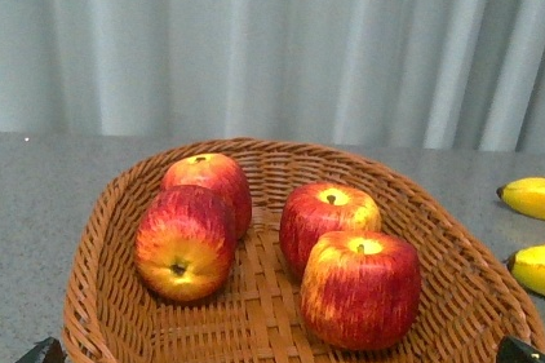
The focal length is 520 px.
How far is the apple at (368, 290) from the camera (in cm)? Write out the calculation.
Actual size ≈ 6.4 cm
Edge pixels: (301, 290), (420, 290)
Size in the image = 420 − 301 = 119 px
Distance = focal length × actual size ÷ size in the image = 520 × 6.4 ÷ 119 = 28.0 cm
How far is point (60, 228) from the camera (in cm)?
44.9
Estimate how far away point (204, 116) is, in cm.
68.5
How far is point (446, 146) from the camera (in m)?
0.676
